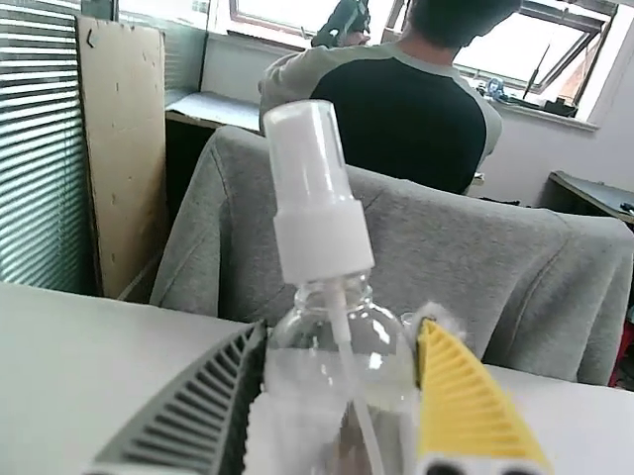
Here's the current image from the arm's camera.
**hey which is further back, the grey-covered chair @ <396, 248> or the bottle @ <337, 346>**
The grey-covered chair is deeper.

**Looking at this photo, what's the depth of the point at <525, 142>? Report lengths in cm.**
About 256.2 cm.

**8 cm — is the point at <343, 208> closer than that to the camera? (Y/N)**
N

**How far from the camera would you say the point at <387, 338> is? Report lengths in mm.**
Roughly 139 mm.

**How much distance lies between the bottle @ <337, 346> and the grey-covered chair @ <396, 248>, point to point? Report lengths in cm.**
Somewhere around 36.8 cm.

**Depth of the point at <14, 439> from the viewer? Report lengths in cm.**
Its depth is about 31.4 cm.

